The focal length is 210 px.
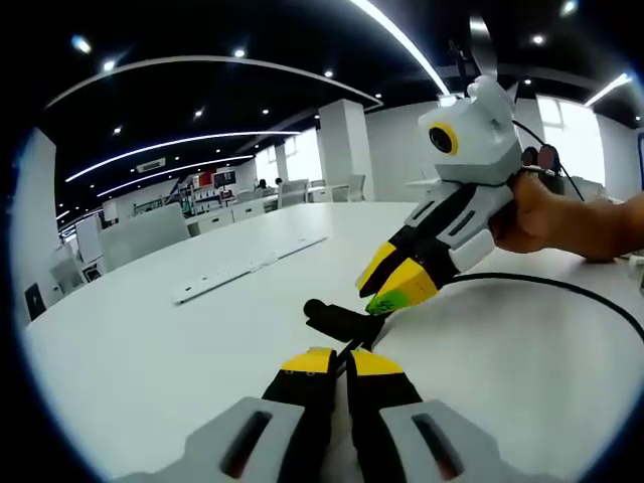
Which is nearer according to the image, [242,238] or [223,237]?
[242,238]

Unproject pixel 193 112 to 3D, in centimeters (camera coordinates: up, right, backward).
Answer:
(261.0, -274.9, -274.3)

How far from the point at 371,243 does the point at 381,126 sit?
5455 millimetres

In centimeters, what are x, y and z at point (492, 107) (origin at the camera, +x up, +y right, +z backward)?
(9.7, 10.7, -9.2)

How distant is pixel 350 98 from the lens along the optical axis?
3.873 meters

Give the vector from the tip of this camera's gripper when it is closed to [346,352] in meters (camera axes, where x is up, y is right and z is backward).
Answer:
(-0.018, 0.009, -0.003)

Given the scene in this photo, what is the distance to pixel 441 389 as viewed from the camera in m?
0.090

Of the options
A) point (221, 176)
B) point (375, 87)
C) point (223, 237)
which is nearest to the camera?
point (223, 237)

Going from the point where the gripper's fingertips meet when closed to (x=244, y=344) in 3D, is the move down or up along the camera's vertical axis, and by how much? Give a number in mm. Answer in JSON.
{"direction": "down", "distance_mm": 28}

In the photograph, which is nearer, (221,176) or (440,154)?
(440,154)

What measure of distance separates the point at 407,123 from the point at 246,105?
3658 millimetres

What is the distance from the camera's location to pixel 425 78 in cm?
283.6

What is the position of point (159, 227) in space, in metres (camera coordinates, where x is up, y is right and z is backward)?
(0.089, -0.773, -0.683)

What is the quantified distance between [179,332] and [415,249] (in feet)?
0.772

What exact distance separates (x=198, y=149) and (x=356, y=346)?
682.4 centimetres

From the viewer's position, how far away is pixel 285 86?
297.0 centimetres

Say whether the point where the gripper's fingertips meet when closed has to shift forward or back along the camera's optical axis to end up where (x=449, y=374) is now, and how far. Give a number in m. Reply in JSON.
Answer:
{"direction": "back", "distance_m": 0.026}

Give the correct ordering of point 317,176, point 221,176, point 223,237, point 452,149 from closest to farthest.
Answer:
point 452,149 < point 223,237 < point 221,176 < point 317,176

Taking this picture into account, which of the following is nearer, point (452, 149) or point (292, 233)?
point (452, 149)

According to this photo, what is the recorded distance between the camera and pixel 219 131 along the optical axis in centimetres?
416.9

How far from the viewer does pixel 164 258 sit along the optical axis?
0.454 metres

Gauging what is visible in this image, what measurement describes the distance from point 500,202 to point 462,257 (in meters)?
0.049

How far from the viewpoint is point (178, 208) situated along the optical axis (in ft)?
2.471

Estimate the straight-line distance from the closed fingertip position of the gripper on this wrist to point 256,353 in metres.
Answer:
0.068

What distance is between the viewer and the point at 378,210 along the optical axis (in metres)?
0.616

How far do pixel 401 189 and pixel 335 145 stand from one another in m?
1.978

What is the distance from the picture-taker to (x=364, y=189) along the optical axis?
4372 mm
